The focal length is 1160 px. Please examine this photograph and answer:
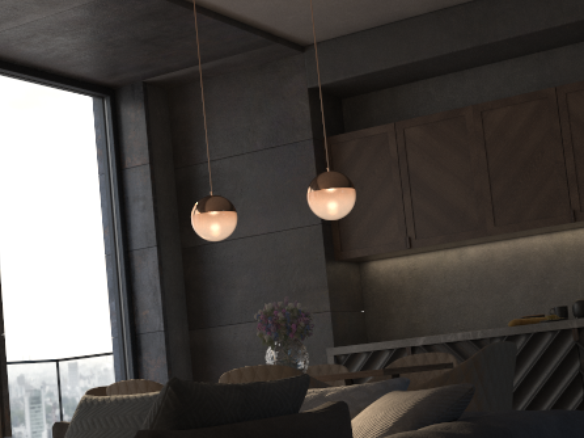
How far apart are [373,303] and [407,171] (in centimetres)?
105

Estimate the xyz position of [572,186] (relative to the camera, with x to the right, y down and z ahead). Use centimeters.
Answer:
(174, -20, 716)

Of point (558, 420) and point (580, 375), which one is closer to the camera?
point (558, 420)

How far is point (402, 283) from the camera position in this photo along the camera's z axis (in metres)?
8.10

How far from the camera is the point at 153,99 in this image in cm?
851

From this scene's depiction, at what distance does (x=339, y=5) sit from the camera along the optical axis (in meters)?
7.29

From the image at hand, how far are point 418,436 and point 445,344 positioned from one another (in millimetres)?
4512

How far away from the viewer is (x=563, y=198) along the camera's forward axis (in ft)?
23.6

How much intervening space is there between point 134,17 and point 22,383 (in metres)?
2.38

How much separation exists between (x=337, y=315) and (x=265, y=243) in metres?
0.74

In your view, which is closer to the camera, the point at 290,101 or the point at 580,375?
the point at 580,375

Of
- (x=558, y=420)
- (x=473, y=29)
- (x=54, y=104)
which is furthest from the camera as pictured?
(x=54, y=104)

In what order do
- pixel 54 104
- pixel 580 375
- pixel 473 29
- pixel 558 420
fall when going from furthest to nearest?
pixel 54 104, pixel 473 29, pixel 580 375, pixel 558 420

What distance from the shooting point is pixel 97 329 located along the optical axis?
314 inches

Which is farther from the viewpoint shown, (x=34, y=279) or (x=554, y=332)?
(x=34, y=279)

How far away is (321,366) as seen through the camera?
6.52m

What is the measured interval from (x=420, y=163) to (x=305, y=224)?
91cm

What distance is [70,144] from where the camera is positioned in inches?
317

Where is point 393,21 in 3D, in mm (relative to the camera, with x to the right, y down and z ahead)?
(677, -1310, 7728)

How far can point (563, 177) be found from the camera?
7.19 meters

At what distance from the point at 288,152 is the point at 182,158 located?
0.91m

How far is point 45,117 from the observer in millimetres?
7874

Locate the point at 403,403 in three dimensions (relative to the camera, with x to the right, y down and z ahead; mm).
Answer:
(318, 523, 3267)
